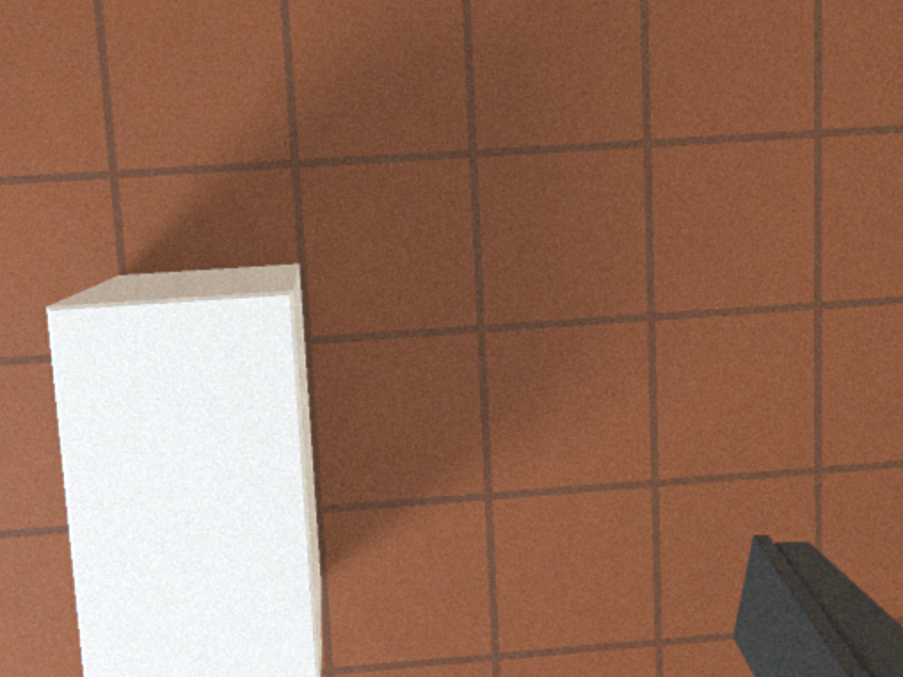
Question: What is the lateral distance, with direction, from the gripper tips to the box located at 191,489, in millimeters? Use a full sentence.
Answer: Compared with the fingertips, the box located at 191,489 sits off to the side by 34 mm to the left.

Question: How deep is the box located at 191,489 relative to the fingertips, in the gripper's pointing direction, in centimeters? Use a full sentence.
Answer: To be level with the box located at 191,489, the gripper must still advance 7.4 cm.

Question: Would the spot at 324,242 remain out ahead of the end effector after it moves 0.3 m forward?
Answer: no

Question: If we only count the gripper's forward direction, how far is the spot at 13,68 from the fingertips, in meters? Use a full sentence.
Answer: The spot at 13,68 lies ahead of the gripper tips, along the gripper axis, by 0.154 m.

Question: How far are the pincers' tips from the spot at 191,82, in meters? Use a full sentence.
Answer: Distance from the claw tips to the spot at 191,82 is estimated at 0.165 m.

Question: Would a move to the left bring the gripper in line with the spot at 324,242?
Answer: yes

